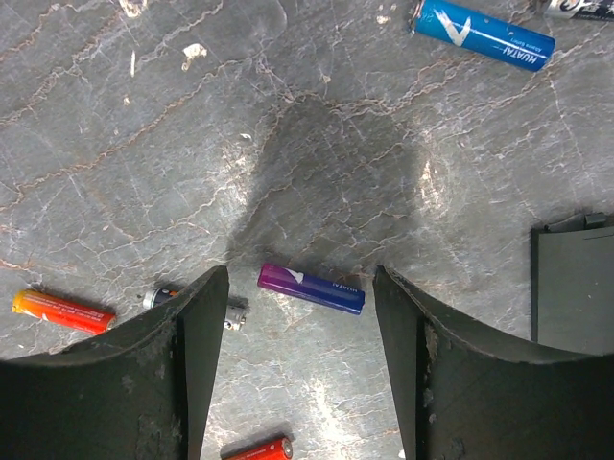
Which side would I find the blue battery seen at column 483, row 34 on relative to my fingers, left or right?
Right
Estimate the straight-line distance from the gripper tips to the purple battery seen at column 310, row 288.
Approximately 0.7 centimeters
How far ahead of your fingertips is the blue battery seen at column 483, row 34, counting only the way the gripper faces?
Approximately 3.4 centimeters
